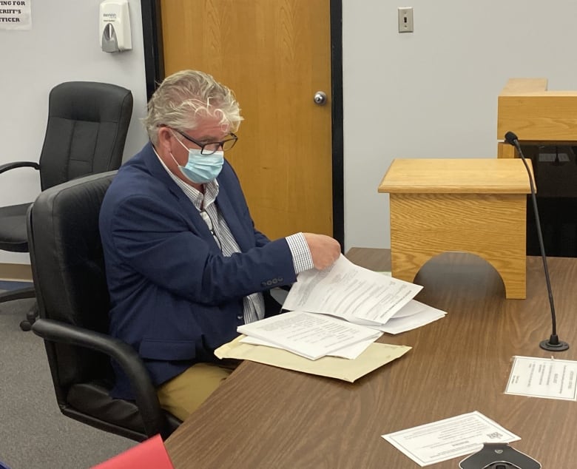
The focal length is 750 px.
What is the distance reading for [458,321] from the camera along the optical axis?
146cm

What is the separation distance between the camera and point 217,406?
114 cm

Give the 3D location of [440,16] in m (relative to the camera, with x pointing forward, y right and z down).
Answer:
(3.17, 0.64, -0.92)

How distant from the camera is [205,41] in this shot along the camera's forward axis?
3.59 meters

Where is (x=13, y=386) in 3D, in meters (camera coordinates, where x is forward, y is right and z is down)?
(2.84, -1.03, 0.57)

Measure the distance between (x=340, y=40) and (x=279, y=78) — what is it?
35cm

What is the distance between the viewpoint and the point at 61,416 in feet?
8.47

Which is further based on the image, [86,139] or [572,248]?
[86,139]

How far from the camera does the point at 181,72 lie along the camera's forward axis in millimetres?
1749

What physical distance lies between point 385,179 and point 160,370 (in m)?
0.63

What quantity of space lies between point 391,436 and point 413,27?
8.19 ft

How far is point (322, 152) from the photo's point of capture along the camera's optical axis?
351 cm

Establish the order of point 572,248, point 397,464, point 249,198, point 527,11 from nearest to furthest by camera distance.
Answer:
point 397,464, point 572,248, point 527,11, point 249,198

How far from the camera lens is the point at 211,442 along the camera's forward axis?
1031mm

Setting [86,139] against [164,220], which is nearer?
[164,220]

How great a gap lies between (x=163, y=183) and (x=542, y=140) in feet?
2.91

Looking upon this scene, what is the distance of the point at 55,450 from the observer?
2.36 m

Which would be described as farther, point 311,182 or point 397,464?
point 311,182

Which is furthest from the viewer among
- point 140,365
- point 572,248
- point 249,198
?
point 249,198

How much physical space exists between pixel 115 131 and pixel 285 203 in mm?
868

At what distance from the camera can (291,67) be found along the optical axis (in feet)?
11.3

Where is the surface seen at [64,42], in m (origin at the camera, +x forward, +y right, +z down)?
(3.76, -1.12, -0.96)

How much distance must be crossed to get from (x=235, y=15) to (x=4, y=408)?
6.49 feet
